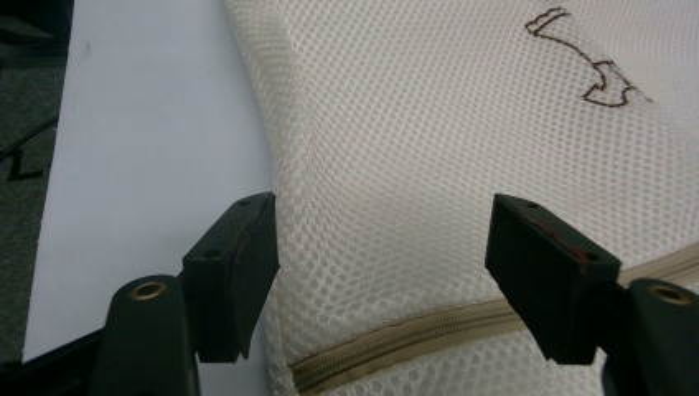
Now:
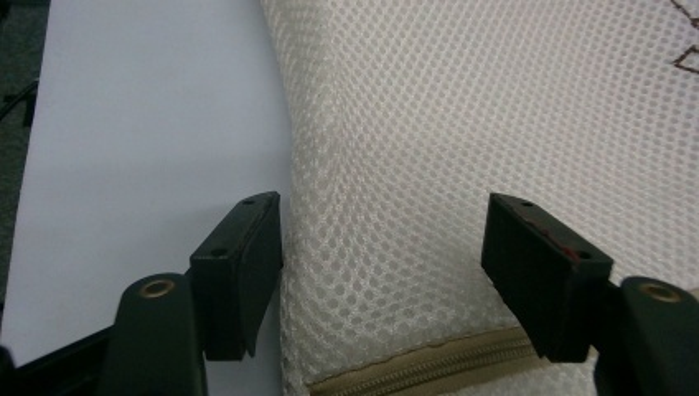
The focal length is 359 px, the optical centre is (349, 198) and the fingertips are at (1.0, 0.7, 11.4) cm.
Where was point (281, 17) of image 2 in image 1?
[261, 72]
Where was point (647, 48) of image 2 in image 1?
[561, 86]
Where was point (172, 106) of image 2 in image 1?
[170, 148]
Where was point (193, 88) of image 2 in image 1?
[188, 132]
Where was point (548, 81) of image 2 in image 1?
[485, 115]
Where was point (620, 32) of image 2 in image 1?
[540, 74]
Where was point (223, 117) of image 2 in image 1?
[213, 156]
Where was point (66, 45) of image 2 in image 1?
[80, 101]
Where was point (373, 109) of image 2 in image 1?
[339, 142]
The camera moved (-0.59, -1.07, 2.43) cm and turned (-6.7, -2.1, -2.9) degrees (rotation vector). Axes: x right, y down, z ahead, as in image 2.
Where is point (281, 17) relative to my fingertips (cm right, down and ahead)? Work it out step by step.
Same point in image 1: (261, 72)
Lens distortion: small
Corrected for the turn = (261, 72) rotated by (6.7, 2.1, 2.9) degrees = (279, 20)
Disparity in y = 20 - 17 = 3 px, too small to triangulate
Depth ≈ 13.6 cm
Right of the camera = (x - centre x) · depth / focal length = (281 - 349) · 13.6 / 359 = -2.6 cm
Down from the camera = (y - centre y) · depth / focal length = (17 - 198) · 13.6 / 359 = -6.9 cm
Offset = (right, down, depth) - fingertips = (-2.6, -6.9, 13.6) - (1.0, 0.7, 11.4) = (-3.6, -7.6, 2.2) cm
Between the fingers? no
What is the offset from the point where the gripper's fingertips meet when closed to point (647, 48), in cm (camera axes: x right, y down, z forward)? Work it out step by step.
Same point in image 1: (561, 86)
Lens distortion: small
Corrected for the turn = (561, 86) rotated by (6.7, 2.1, 2.9) degrees = (596, 47)
Disparity in x = 596 - 647 = -51 px
Pixels from centre = 596 - 349 = 247 px
Depth = (focal length · move right - pixels from centre · move ahead) / disparity = (359 · (-0.59) - 247 · 2.43) / (-51) = (-211.81 - 600.21) / (-51) = -812.02 / (-51) = 15.9 cm
Right of the camera = (x - centre x) · depth / focal length = (647 - 349) · 15.9 / 359 = 13.2 cm
Down from the camera = (y - centre y) · depth / focal length = (48 - 198) · 15.9 / 359 = -6.6 cm
Offset = (right, down, depth) - fingertips = (13.2, -6.6, 15.9) - (1.0, 0.7, 11.4) = (12.2, -7.3, 4.5) cm
Between the fingers? no
